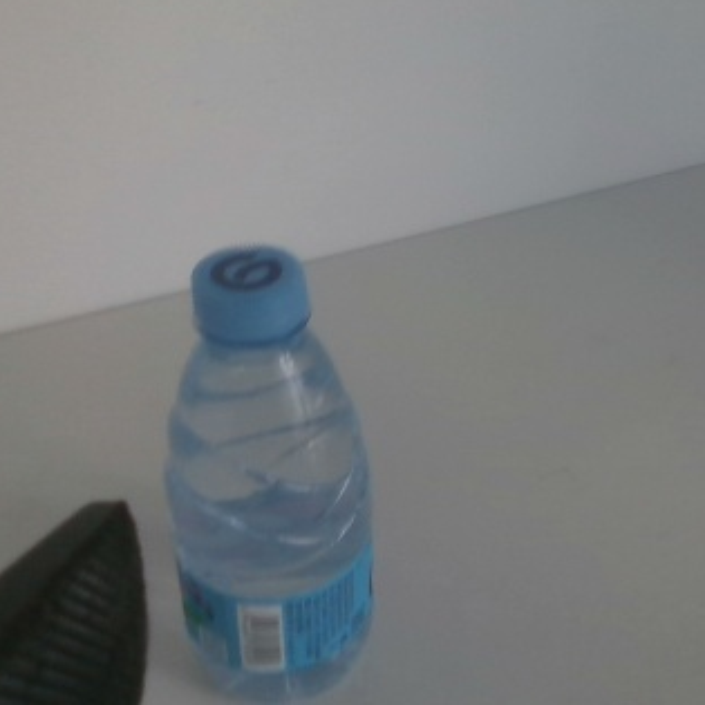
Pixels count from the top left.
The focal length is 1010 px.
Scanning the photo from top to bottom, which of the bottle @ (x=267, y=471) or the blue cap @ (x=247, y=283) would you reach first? the blue cap
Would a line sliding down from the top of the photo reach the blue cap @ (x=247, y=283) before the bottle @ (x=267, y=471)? yes
